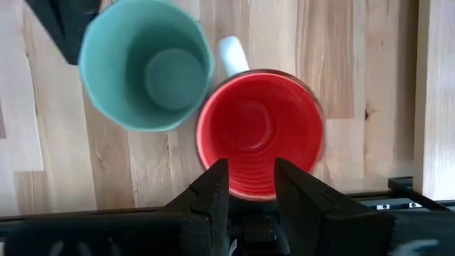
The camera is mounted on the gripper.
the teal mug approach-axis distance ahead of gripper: 0.142 m.
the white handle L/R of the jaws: Left.
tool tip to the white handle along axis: 0.153 m.
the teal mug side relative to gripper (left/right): Left.
